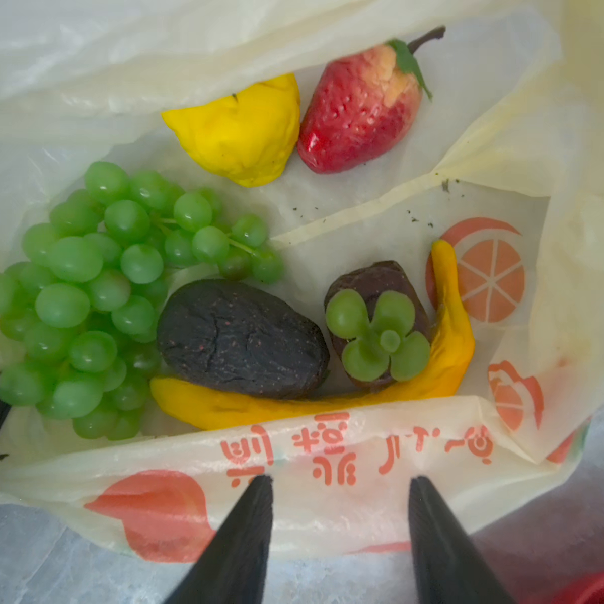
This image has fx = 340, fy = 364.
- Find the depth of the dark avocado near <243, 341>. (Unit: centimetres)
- Approximately 16.2 centimetres.
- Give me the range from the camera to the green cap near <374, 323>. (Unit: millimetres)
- Around 149 millimetres.
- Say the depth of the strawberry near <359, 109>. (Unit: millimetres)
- That's 168 millimetres.
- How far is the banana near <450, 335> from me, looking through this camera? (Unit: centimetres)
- Approximately 18.3 centimetres.
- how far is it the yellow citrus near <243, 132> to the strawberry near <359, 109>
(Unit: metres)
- I get 0.058 metres.
